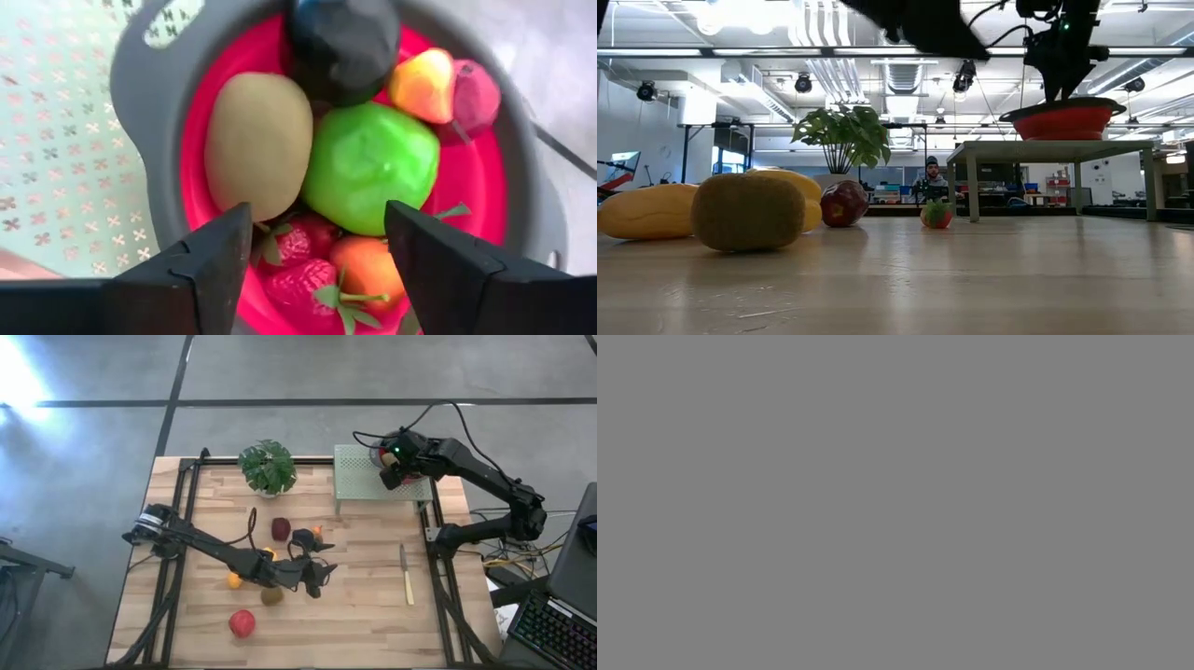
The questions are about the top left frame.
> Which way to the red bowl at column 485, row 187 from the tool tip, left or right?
Right, judging by the image.
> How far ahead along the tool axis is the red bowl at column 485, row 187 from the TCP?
Estimated 74 mm.
